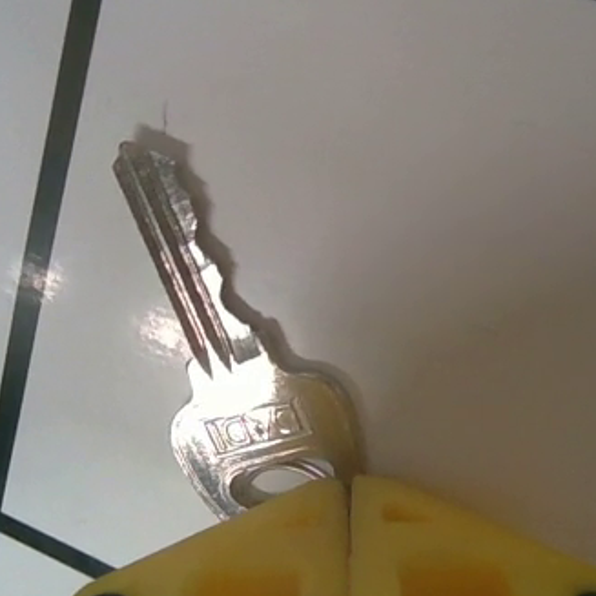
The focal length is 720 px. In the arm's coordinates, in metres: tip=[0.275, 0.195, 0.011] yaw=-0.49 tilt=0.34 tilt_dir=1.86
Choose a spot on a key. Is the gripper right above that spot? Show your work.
Key: pixel (203, 327)
Spot straight below the gripper: (354, 505)
Gap right in the picture ~ -0.019 m
Gap up in the picture ~ 0.024 m
Picture right, in the arm's axes = (cos(yaw), sin(yaw)) = (cos(-0.49), sin(-0.49)) = (0.882, -0.471)
Picture up, in the arm's axes = (-sin(yaw), cos(yaw)) = (0.471, 0.882)
Move = gap right * picture right + gap up * picture up = -0.019 * (0.882, -0.471) + 0.024 * (0.471, 0.882) = (-0.005, 0.030) m
Target = tip + move = (0.275, 0.195) + (-0.005, 0.030) = (0.270, 0.225) m
Length of the move = sqrt((-0.005)**2 + 0.030**2) = 0.030 m
Lined up (within 0.02 m)? 0.030 >= 0.02, so no
